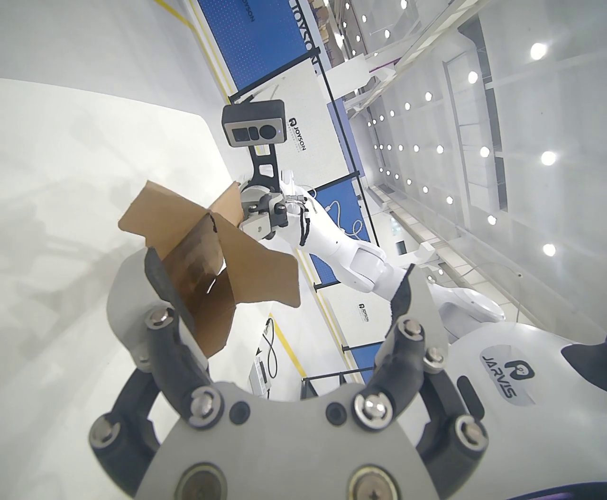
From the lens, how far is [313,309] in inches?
122.44

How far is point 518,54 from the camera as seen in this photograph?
2745 millimetres

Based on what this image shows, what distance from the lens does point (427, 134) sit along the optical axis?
5.204 metres

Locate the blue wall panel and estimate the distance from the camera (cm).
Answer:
(266, 42), 235.4 cm

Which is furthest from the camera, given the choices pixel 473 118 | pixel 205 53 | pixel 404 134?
pixel 404 134

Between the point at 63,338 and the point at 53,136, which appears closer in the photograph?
the point at 63,338

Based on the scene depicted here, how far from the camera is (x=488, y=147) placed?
3.851 metres

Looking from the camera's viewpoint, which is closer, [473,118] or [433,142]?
[473,118]

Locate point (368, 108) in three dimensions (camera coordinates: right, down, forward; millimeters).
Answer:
(2255, -4192, 6371)

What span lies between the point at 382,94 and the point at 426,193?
2978 mm

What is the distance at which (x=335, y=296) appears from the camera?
11.342ft

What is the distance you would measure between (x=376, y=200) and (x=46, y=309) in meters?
7.122

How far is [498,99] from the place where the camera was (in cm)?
333.7

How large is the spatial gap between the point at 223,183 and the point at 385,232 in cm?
623.7

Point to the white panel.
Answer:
(308, 108)

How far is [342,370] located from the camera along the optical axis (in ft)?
11.132

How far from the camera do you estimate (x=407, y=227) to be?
6.170m

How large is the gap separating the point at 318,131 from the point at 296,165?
464 mm

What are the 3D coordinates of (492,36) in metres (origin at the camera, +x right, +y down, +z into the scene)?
(3.058, -3.293, 2.979)
